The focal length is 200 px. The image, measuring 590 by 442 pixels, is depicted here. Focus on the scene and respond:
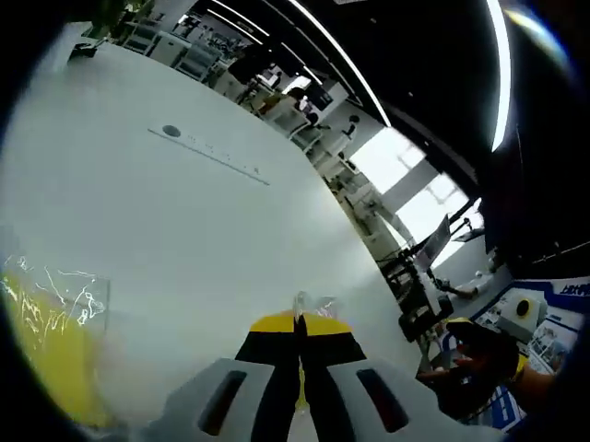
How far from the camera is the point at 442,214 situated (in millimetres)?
3727

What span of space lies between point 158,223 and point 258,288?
0.457 ft

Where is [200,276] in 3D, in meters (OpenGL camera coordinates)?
(-0.100, -0.056, -0.174)

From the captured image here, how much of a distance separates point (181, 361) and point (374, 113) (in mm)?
6782

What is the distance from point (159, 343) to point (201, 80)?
3.125 metres

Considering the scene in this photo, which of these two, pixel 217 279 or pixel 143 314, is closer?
pixel 143 314

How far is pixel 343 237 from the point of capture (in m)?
0.592

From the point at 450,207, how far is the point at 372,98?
3.332 m

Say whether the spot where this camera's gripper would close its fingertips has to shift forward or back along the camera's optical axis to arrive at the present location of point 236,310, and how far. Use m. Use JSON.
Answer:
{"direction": "forward", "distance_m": 0.054}

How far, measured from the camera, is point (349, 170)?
15.077 feet

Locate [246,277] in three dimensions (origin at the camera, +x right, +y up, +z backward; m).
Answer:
(-0.063, -0.068, -0.221)

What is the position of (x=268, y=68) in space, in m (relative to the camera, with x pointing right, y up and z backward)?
(-0.503, 2.521, -2.473)

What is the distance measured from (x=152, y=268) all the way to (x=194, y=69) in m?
3.071

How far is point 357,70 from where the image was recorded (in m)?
3.279

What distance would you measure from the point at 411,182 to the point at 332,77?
4.539 m

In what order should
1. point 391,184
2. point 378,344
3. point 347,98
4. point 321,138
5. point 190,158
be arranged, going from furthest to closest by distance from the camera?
point 347,98
point 391,184
point 321,138
point 378,344
point 190,158

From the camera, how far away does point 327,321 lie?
8.6 cm

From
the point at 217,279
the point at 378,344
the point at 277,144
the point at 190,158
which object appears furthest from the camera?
the point at 277,144

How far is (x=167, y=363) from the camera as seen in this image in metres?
0.092

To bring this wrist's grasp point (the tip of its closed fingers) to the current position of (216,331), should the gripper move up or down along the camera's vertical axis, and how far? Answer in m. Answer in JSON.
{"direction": "down", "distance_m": 0.050}

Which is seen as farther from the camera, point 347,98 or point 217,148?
point 347,98

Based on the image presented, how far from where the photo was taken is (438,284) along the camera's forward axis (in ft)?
4.229

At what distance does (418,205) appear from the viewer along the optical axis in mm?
4114

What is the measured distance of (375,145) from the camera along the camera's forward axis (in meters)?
5.072

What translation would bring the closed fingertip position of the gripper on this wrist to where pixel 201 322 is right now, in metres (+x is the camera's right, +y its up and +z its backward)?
(-0.085, -0.040, -0.017)

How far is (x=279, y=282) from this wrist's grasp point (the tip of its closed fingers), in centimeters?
13.9

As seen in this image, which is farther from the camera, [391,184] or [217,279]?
[391,184]
